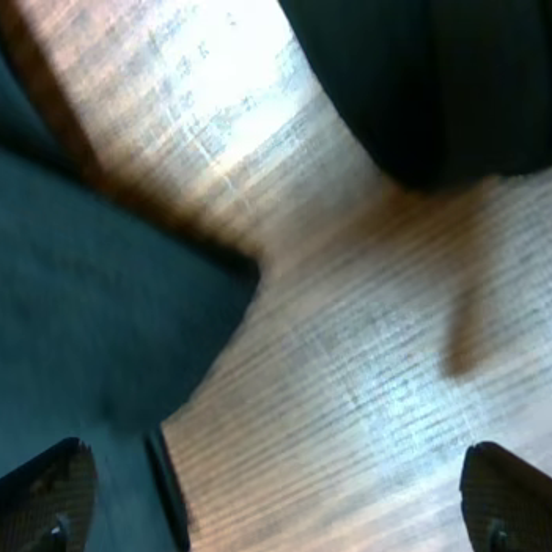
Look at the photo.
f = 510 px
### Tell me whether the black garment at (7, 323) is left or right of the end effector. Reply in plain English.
To grasp the black garment at (7, 323), the jaws have to slide left.

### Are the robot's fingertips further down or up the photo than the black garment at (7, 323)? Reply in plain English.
In the photo, the robot's fingertips appear further down.

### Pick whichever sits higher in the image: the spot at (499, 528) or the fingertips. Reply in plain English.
In the image, the fingertips appear higher than the spot at (499, 528).

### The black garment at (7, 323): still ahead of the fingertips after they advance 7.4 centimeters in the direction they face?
no

